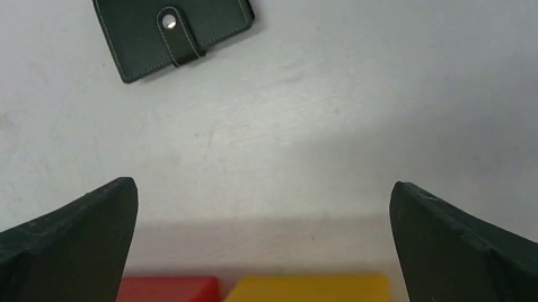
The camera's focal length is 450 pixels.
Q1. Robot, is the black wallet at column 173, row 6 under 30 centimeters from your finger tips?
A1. yep

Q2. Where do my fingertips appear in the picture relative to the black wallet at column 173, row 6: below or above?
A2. below

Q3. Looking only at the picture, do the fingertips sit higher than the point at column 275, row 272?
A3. yep

